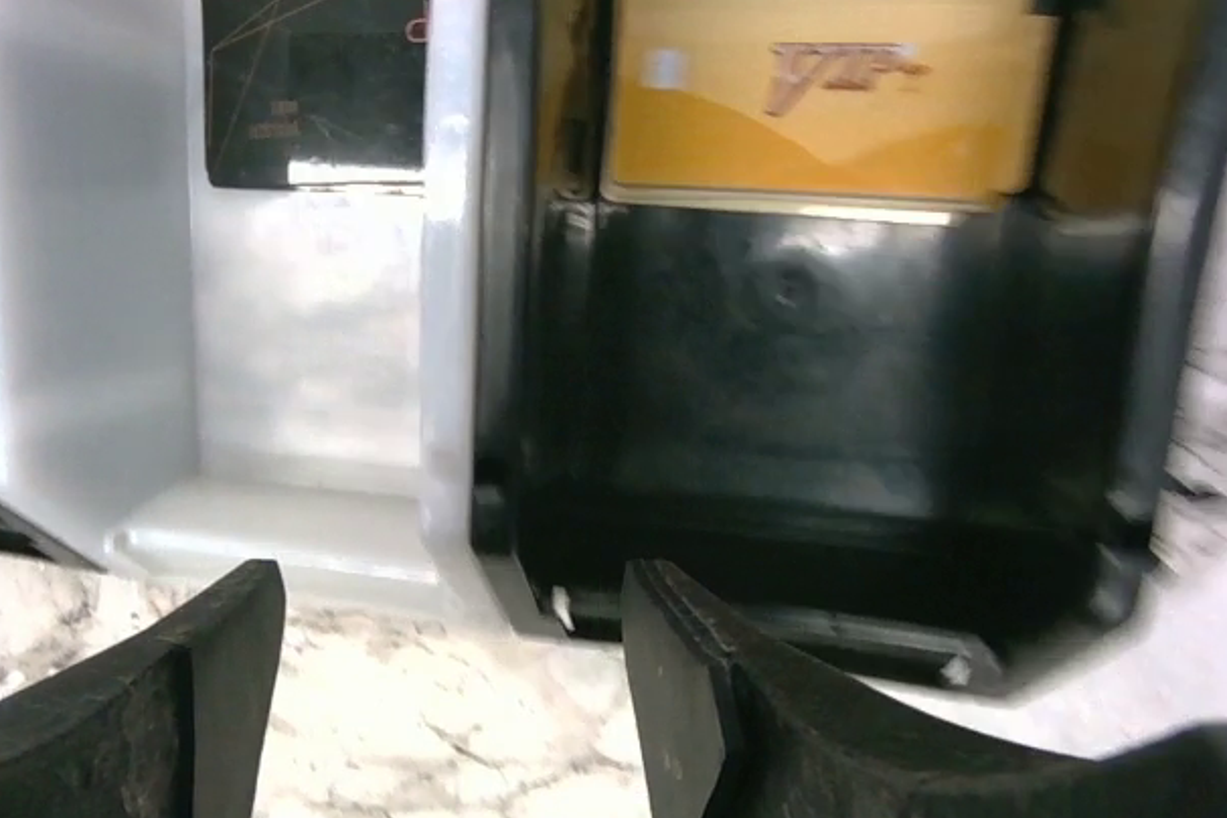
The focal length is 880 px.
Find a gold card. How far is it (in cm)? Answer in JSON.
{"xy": [812, 90], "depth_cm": 19.5}
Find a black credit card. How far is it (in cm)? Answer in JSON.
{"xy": [318, 39], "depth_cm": 23.3}
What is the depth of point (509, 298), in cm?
16.2
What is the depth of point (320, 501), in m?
0.260
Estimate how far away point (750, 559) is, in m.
0.223
